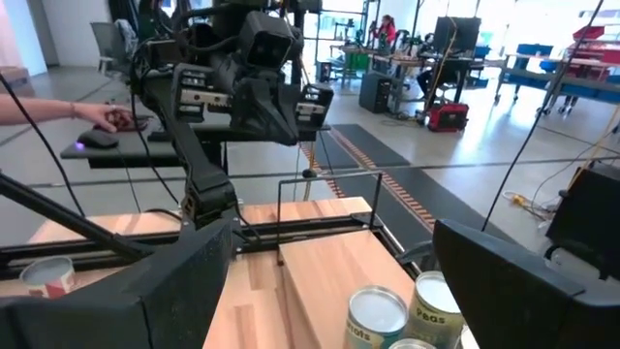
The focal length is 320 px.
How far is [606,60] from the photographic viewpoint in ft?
12.208

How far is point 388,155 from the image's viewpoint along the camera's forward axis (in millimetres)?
3371

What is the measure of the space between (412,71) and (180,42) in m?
4.982

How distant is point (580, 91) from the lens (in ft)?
12.837

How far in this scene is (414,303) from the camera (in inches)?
15.61

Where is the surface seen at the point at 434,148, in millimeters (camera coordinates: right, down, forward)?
(1480, -323, 3647)

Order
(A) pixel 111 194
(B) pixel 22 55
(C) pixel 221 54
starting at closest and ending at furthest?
1. (C) pixel 221 54
2. (A) pixel 111 194
3. (B) pixel 22 55

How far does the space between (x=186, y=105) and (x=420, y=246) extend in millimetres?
512

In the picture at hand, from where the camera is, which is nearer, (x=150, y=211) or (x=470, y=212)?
(x=150, y=211)

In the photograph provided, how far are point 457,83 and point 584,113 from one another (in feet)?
6.845

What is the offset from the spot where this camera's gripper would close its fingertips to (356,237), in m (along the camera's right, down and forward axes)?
(0.088, 0.105, 0.532)

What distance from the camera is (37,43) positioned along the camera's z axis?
15.810 feet

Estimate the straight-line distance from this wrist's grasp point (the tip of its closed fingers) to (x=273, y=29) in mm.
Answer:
271

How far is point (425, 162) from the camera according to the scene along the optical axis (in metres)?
3.267

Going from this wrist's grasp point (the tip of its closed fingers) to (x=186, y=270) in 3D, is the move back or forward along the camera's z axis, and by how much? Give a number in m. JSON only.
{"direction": "back", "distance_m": 0.036}

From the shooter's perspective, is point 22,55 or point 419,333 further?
point 22,55

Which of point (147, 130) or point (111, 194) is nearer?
point (147, 130)

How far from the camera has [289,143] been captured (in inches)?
11.85

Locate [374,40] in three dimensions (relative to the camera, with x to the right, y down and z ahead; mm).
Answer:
(1037, -2114, 4846)

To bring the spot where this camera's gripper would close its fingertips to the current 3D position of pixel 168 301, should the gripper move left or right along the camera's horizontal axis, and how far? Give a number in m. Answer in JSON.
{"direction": "left", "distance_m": 0.040}

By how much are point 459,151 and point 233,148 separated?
256.9cm

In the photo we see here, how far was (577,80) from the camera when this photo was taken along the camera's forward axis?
12.606 feet

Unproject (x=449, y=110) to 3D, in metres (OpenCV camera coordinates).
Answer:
(1.918, -0.901, 4.233)

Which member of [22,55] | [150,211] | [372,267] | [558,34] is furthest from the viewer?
[22,55]

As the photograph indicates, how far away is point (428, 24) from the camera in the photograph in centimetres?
479.6

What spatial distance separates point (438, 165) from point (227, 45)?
3.207 metres

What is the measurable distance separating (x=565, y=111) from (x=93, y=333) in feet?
20.856
